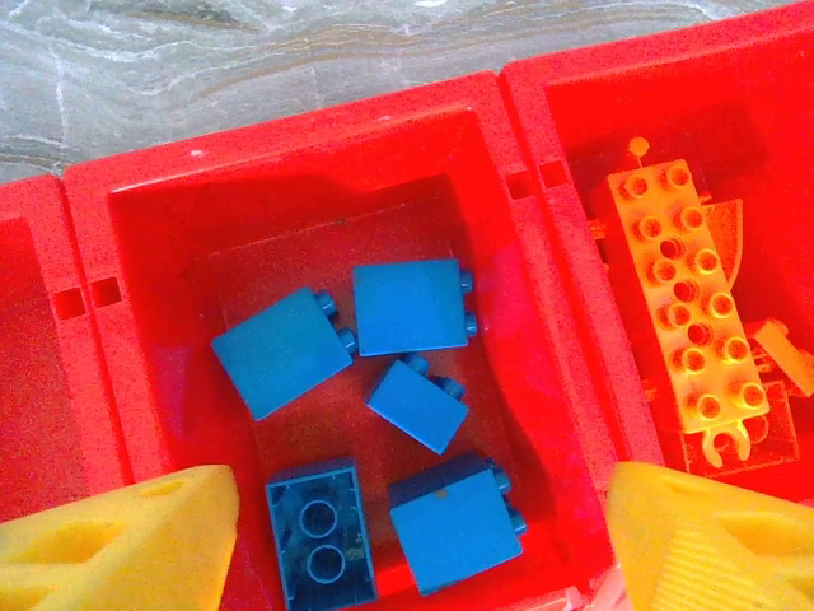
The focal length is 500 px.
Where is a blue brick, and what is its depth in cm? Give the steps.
Location: (408, 302)
Endpoints: (357, 311), (463, 302)
Apparent size = √((463 - 357)² + (311 - 302)²) = 106 px
Real size ≈ 3.8 cm
Distance from the camera = focal length × real size / apparent size = 500 × 3.8 / 106 = 17.9 cm
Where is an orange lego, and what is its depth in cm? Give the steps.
Location: (702, 359)
Endpoints: (633, 171), (720, 434)
Apparent size = √((720 - 633)² + (434 - 171)²) = 277 px
Real size ≈ 9.8 cm
Distance from the camera = focal length × real size / apparent size = 500 × 9.8 / 277 = 17.7 cm
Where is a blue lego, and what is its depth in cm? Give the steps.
Location: (314, 502)
Endpoints: (276, 545), (365, 529)
Apparent size = √((365 - 276)² + (545 - 529)²) = 90 px
Real size ≈ 3.1 cm
Distance from the camera = focal length × real size / apparent size = 500 × 3.1 / 90 = 17.2 cm
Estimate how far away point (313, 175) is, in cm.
15.2
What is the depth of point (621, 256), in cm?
18.2
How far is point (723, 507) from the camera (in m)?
0.070
